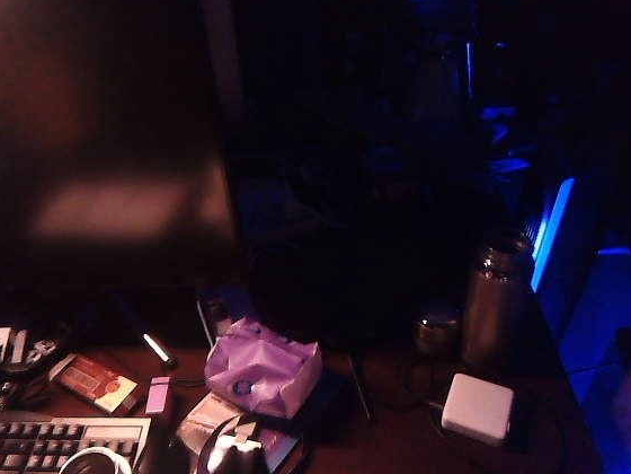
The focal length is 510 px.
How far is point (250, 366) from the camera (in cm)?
67.7
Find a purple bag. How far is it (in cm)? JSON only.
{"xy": [266, 372], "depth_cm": 67.2}
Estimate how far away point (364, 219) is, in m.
1.04
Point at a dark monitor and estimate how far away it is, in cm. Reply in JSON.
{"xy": [76, 166], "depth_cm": 62.4}
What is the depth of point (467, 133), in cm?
101.7
